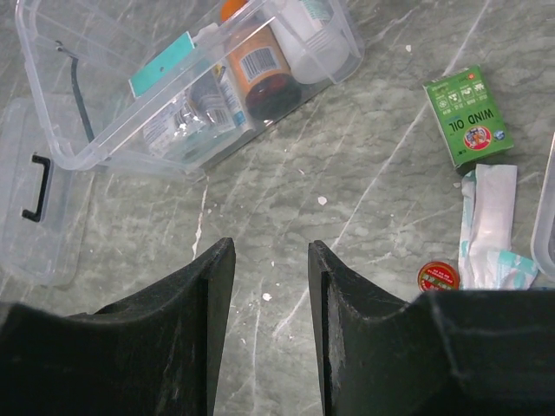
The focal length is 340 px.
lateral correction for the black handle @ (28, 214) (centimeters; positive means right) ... -31
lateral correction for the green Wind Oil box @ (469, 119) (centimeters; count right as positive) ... 12
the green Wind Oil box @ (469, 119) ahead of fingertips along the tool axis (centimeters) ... 9
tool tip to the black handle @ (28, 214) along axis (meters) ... 0.17
